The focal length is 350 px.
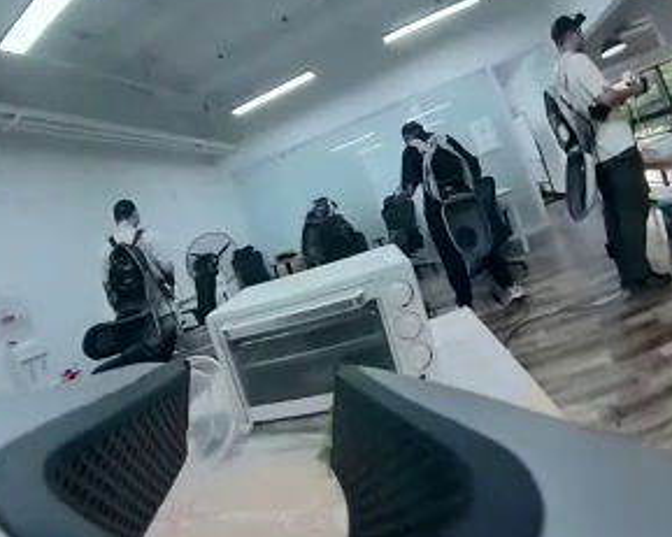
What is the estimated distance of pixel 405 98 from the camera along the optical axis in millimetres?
4644

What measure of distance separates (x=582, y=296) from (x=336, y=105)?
3988 mm

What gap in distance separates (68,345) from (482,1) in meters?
6.532

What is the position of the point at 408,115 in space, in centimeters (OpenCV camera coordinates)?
(107.7, -210.6, 468.7)

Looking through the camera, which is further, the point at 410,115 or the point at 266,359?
the point at 410,115

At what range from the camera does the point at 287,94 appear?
4.999 m

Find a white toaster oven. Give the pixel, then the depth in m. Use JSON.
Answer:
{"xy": [317, 324], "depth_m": 0.674}

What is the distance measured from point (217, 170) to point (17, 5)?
397.3cm

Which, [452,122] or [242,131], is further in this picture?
[242,131]

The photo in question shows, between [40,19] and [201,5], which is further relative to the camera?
[201,5]

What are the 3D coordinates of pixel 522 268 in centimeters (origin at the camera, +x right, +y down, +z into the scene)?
(201.5, 5.1, 377.8)

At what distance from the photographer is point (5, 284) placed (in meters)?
2.192

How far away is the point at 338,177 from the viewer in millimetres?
5105

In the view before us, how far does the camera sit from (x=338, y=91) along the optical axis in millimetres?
4844

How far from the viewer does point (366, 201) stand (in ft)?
16.618

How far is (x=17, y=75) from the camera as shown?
7.251 ft

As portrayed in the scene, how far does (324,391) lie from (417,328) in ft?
0.703

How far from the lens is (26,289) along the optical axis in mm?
2369
